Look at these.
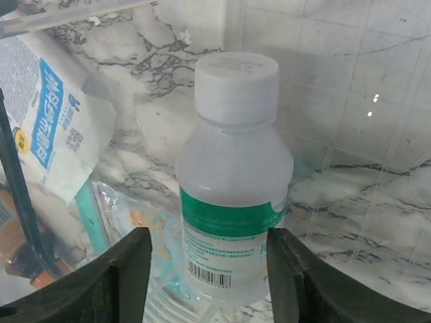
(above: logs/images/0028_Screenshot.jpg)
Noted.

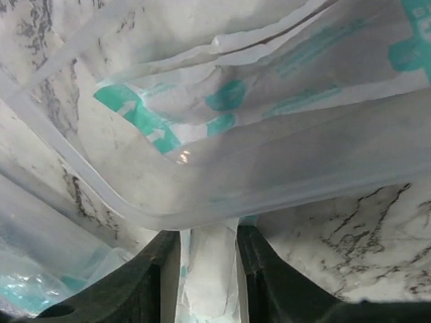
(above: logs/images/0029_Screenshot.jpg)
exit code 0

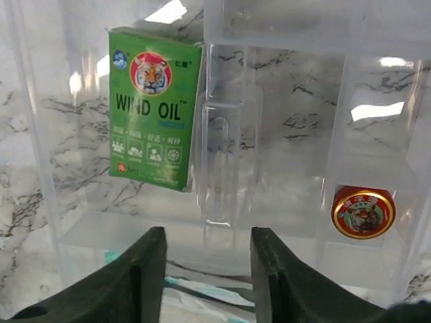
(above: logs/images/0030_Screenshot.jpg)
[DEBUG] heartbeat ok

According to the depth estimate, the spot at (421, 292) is 18.5 cm from the camera.
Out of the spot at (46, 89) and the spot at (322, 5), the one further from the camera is the spot at (46, 89).
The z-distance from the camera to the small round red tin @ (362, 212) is 16.2 cm.
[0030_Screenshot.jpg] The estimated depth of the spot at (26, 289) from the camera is 23.6 cm.
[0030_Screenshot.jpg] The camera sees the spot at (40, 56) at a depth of 17.3 cm.
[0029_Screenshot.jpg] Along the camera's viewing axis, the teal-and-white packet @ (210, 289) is 18.1 cm out.
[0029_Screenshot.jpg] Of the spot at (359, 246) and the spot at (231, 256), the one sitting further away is the spot at (231, 256).
